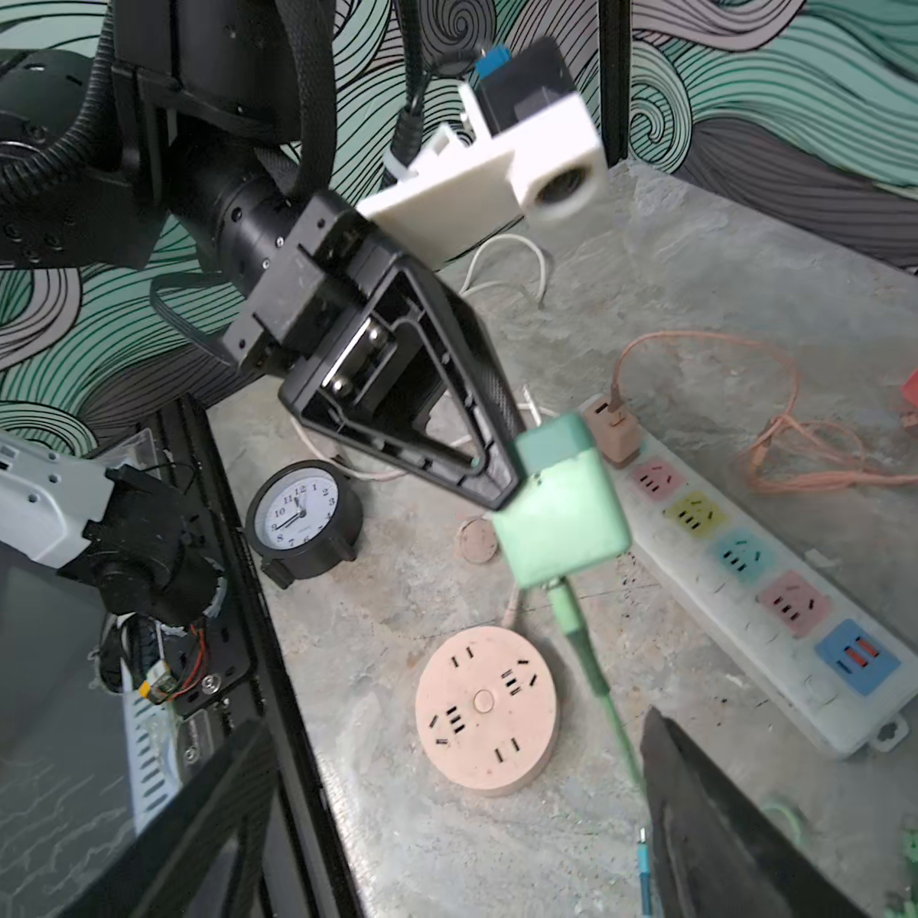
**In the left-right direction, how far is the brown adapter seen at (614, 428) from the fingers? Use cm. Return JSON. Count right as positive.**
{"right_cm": 13.3}

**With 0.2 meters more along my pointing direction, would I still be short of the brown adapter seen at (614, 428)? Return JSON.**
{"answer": true}

